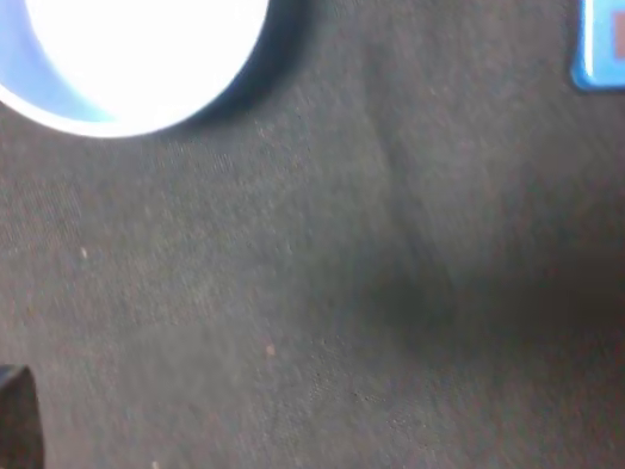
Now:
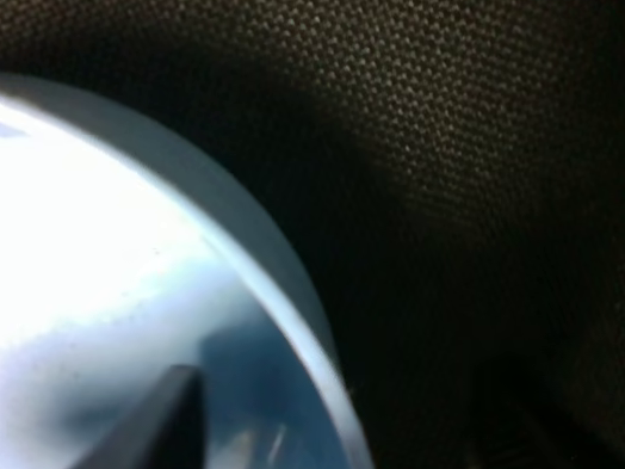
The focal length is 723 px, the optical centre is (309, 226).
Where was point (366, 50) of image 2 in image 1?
out of view
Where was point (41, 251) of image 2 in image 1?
out of view
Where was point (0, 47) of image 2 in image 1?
out of view
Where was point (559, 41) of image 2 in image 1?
out of view
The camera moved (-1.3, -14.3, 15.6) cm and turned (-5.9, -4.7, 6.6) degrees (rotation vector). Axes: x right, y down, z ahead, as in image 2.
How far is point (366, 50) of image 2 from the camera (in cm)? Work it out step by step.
In image 1: out of view, so can't triangulate
Depth ≈ 12.6 cm
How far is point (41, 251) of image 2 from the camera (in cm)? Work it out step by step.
In image 1: out of view, so can't triangulate
Depth ≈ 13.0 cm
